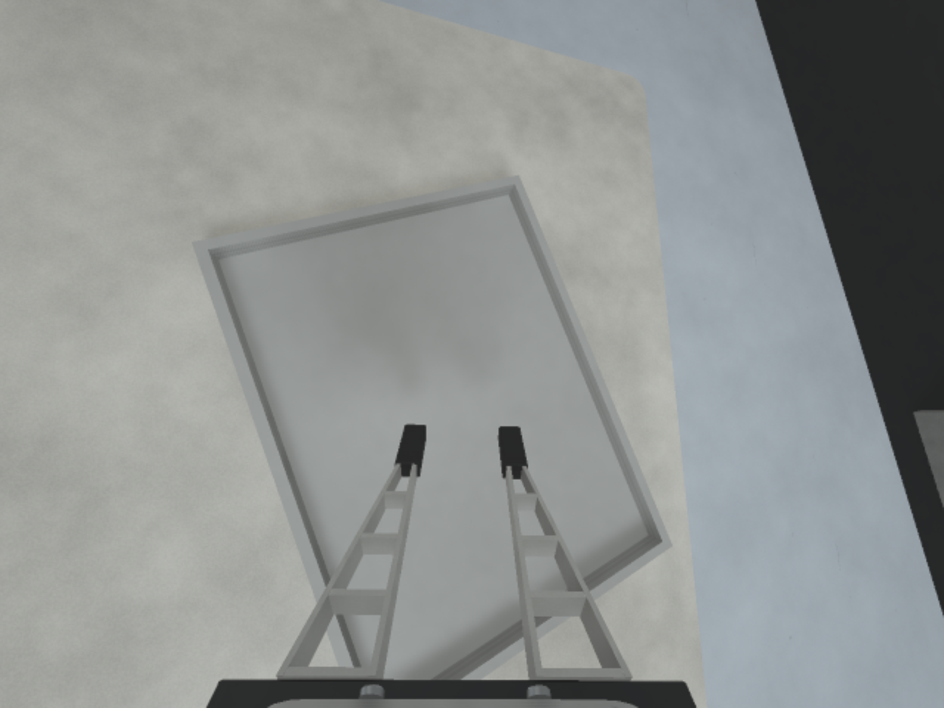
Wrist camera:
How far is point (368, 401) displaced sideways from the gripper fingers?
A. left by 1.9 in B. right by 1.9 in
A.
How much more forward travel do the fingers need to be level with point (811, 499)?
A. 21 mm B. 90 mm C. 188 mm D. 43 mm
D.
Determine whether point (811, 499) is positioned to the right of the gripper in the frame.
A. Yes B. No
A.
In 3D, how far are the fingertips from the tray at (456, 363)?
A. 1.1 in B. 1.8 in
B.
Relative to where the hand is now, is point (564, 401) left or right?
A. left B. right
B.
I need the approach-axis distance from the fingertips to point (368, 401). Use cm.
2.0 cm.
